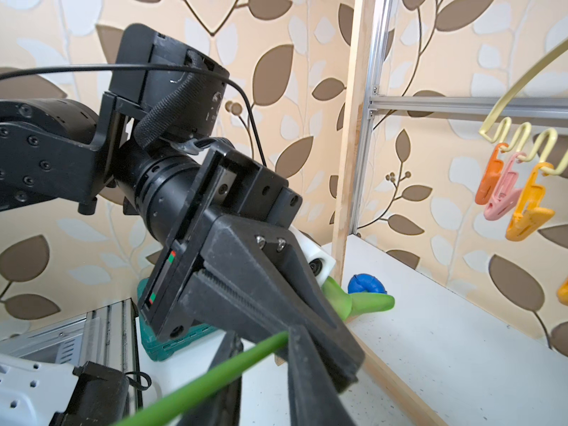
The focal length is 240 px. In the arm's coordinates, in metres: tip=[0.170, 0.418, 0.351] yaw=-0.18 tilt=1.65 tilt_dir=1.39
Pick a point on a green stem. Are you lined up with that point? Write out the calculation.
Green stem: at (187, 397)
Where the gripper would land if it went straight down: (262, 344)
Offset right in the image ≈ -0.017 m
Offset up in the image ≈ -0.033 m
Image right, in the arm's axes = (cos(yaw), sin(yaw)) = (cos(-0.18), sin(-0.18)) = (0.984, -0.179)
Image up, in the arm's axes = (-sin(yaw), cos(yaw)) = (0.179, 0.984)
Move = offset right * image right + offset up * image up = -0.017 * (0.984, -0.179) + (-0.033) * (0.179, 0.984) = (-0.023, -0.029) m
New position = tip + move = (0.170, 0.418) + (-0.023, -0.029) = (0.147, 0.389) m
Length of the move = sqrt((-0.023)^2 + (-0.029)^2) = 0.037 m
Lined up (within 0.02 m)? 0.037 >= 0.02, so no
